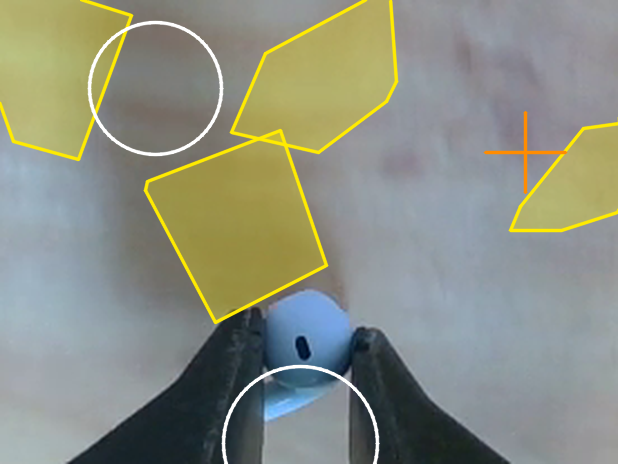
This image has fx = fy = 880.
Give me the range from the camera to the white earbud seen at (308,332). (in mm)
About 144 millimeters from the camera.
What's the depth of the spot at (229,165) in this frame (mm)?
It's roughly 145 millimeters from the lens.
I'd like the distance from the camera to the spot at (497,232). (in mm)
157 millimeters, roughly.
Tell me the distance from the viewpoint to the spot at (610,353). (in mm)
Approximately 172 millimeters.
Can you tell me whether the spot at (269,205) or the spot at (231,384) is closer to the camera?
It looks like the spot at (231,384) is nearer.
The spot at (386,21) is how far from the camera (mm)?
Roughly 139 millimeters from the viewpoint.
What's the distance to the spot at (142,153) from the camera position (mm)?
Depth: 142 millimeters.
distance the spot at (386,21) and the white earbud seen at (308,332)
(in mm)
Estimated: 52 millimeters.
